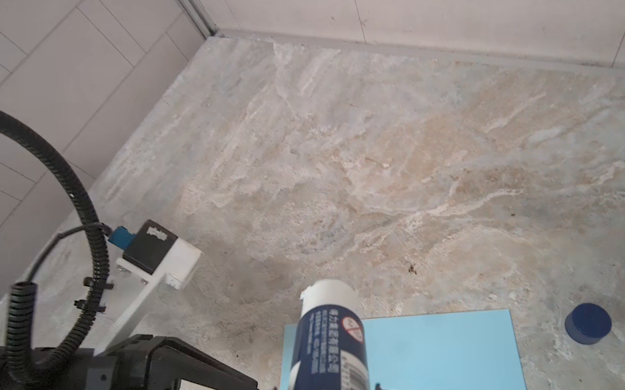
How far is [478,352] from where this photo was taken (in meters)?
0.280

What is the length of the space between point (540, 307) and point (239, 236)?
34.2 cm

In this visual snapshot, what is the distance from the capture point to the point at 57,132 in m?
0.658

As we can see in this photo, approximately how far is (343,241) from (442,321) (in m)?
0.133

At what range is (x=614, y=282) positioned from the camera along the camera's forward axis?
266 mm

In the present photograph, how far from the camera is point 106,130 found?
28.23 inches

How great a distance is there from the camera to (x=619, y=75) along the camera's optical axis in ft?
1.168

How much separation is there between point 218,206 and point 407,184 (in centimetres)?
26.8

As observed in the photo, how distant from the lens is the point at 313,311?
119mm

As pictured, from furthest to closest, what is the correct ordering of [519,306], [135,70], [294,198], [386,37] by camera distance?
[135,70]
[386,37]
[294,198]
[519,306]

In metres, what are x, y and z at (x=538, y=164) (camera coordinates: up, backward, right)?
(0.028, -0.342, 0.235)

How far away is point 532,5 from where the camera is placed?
39.3 centimetres

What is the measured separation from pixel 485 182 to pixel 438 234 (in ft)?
0.245

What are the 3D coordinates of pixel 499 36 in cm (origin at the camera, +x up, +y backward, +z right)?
(19.0, -44.1, 24.3)

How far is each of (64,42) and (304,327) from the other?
72.9 cm

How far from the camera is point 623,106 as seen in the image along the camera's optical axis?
0.338m

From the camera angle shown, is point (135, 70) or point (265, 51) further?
point (135, 70)

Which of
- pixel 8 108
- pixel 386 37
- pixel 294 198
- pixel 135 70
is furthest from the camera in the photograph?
pixel 135 70

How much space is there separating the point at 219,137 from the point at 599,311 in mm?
527

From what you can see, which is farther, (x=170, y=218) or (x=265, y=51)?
(x=265, y=51)

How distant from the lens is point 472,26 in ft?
1.489

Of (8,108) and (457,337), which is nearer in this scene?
(457,337)

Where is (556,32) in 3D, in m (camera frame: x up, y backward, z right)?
(0.177, -0.398, 0.288)
